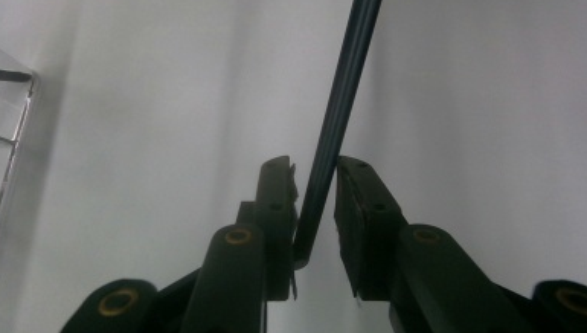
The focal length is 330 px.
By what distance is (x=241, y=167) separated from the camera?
0.545ft

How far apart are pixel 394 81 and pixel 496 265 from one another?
0.333ft

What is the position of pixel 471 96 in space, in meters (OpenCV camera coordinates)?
(0.093, -0.036, 0.174)

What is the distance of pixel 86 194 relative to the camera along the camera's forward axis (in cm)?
16.3

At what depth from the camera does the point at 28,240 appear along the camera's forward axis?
15.8 centimetres

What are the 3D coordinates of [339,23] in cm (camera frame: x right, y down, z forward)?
(2.5, -8.0, 18.5)

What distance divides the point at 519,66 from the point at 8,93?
0.867ft

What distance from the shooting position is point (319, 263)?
15.6cm

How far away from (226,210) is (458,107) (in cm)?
12.9

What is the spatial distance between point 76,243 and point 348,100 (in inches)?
5.97

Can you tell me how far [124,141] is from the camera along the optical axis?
16.9cm

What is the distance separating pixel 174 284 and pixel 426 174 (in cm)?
13.5

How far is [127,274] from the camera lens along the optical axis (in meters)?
0.155

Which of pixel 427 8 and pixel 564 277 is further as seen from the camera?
pixel 427 8

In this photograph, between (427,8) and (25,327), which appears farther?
(427,8)

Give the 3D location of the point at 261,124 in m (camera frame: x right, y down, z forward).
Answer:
(-0.017, -0.022, 0.171)

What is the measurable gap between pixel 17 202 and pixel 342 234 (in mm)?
168

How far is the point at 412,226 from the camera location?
76 millimetres

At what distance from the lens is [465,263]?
0.064 meters

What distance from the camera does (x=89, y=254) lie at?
0.156 m
